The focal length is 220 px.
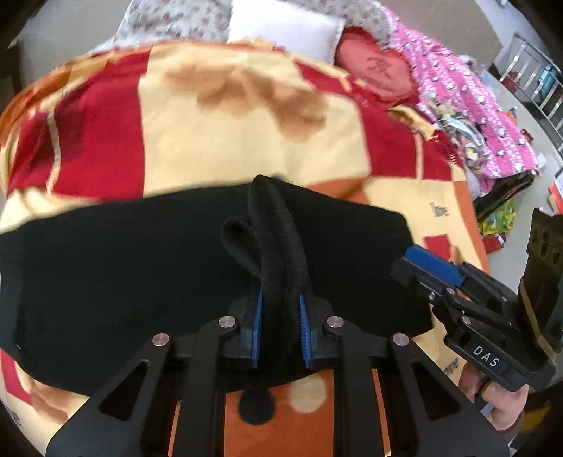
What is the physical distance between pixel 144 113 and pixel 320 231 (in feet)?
0.659

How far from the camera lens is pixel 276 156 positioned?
20.4 cm

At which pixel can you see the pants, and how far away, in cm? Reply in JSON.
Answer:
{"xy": [141, 281], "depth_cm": 12.0}

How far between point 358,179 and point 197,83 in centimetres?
20.5

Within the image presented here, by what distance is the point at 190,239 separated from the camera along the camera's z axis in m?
0.142

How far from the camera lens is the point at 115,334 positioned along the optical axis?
0.097m

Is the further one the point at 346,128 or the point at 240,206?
the point at 346,128

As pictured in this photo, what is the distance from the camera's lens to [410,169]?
0.286 meters

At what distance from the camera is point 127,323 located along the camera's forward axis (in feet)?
0.343

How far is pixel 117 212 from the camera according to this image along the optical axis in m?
0.126

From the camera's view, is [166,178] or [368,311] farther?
[166,178]

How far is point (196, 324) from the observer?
121 millimetres

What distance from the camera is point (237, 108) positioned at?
188mm

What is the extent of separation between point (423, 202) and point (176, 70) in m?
0.422

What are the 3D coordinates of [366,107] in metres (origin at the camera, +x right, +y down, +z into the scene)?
(0.120, -0.169, 0.246)

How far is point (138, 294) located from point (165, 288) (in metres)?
0.020

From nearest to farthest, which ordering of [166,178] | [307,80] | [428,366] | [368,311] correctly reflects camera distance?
[428,366], [368,311], [166,178], [307,80]

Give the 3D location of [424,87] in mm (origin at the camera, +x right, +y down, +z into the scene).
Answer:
(748, -733, 742)
